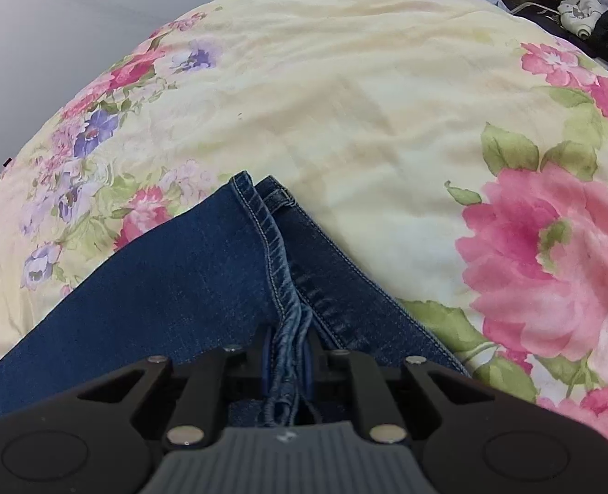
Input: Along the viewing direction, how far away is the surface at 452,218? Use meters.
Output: 0.197 m.
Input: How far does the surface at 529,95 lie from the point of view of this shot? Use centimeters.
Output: That's 20.0 cm.
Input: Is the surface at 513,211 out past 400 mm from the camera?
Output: No.
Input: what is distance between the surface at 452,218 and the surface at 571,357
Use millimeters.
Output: They're about 111 mm apart.
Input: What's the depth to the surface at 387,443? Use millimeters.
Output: About 54 mm from the camera.
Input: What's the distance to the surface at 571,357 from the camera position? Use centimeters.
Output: Approximately 13.7 cm.
